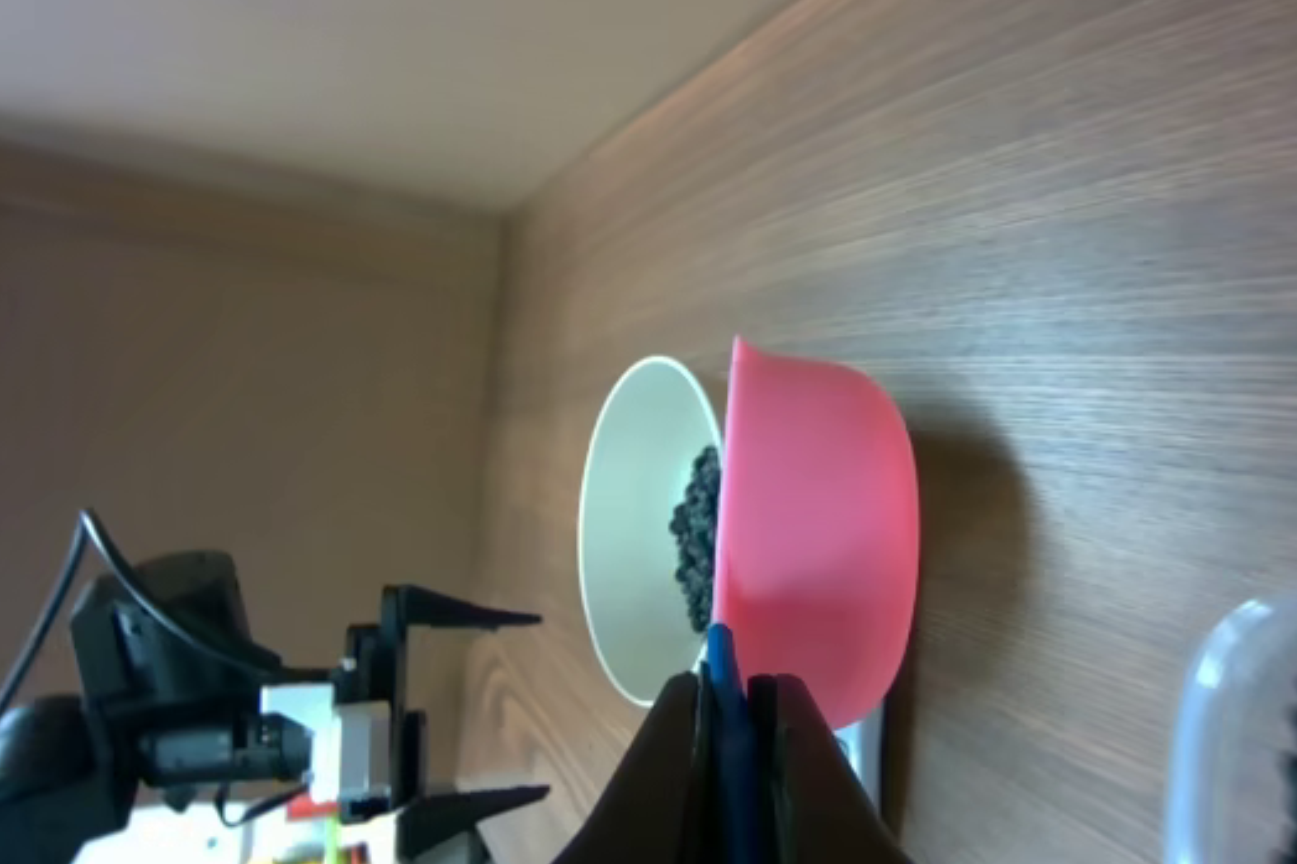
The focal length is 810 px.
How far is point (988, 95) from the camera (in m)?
0.355
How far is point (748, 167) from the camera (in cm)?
53.4
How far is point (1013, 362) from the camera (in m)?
0.333
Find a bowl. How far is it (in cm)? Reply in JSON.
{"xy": [657, 429], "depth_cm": 45.5}
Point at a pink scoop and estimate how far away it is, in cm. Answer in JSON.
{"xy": [805, 615], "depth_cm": 12.5}
